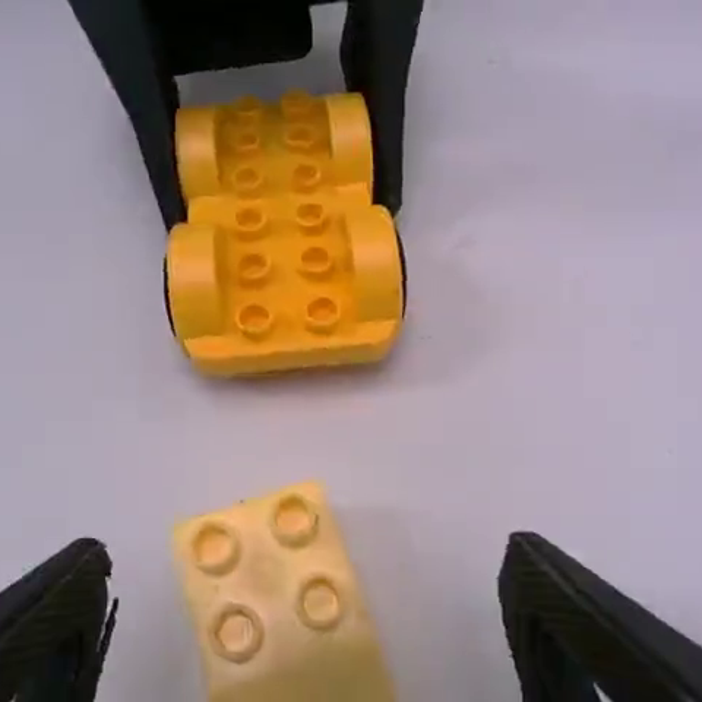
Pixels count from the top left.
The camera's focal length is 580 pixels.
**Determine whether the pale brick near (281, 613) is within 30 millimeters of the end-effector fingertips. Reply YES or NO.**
YES.

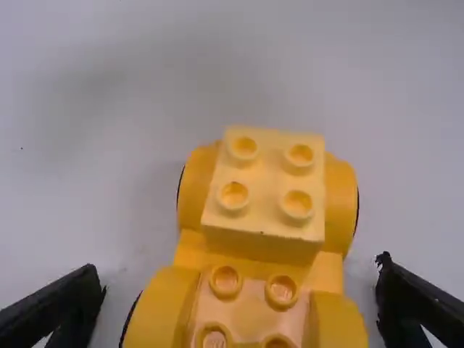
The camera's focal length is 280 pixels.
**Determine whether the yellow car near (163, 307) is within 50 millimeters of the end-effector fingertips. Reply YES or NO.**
YES.

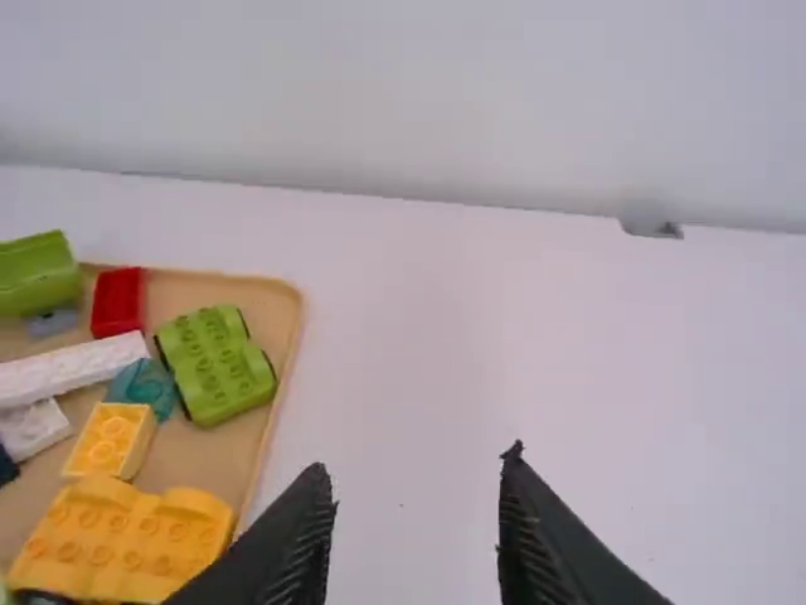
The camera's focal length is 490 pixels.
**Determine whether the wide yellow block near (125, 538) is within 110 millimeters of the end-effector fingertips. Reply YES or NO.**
NO.

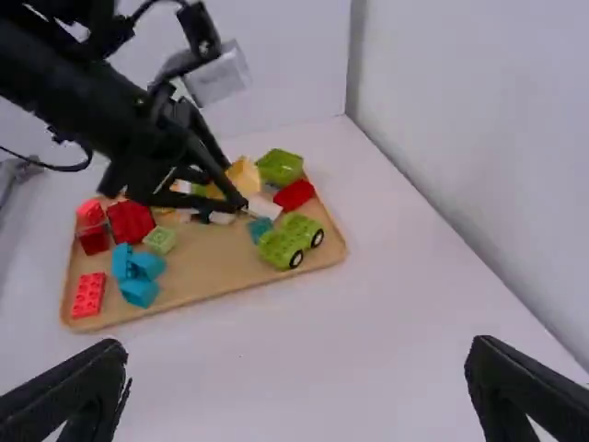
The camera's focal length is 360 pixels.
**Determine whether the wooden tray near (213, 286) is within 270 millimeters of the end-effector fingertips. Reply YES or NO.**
NO.

